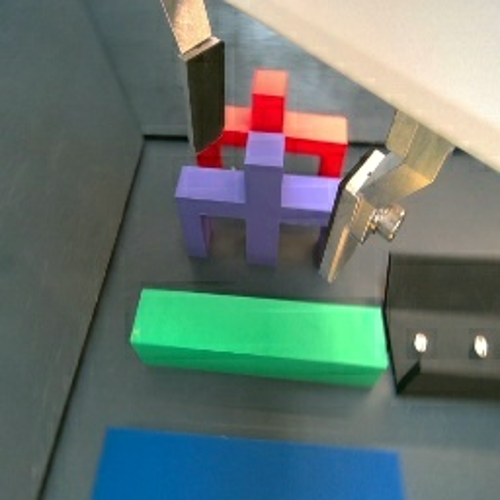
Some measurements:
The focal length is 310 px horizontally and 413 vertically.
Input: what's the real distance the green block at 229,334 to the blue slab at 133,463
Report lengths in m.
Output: About 0.093 meters.
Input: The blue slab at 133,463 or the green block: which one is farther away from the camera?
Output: The green block.
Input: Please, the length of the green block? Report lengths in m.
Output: About 0.198 meters.
